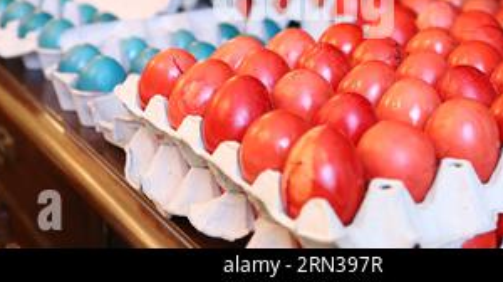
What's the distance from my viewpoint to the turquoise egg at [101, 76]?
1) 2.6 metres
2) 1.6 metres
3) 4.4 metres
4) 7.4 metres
2
